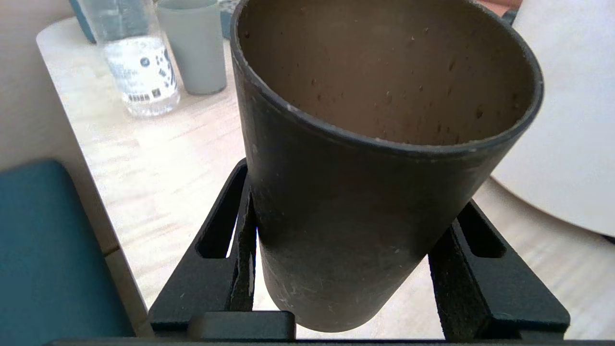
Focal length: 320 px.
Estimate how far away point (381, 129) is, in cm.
16.3
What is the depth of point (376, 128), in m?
0.16
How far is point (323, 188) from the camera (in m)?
0.08
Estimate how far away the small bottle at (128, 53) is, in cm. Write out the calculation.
Actual size ≈ 7.4 cm
Opposite edges: (107, 63), (165, 38)
Apparent size = √((165 - 107)² + (63 - 38)²) = 63 px
Distance from the camera = focal length × actual size / apparent size = 320 × 7.4 / 63 = 37.6 cm
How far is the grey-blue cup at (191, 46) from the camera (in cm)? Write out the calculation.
Actual size ≈ 6.6 cm
Opposite edges: (172, 48), (223, 43)
Apparent size = √((223 - 172)² + (48 - 43)²) = 51 px
Distance from the camera = focal length × actual size / apparent size = 320 × 6.6 / 51 = 41.4 cm
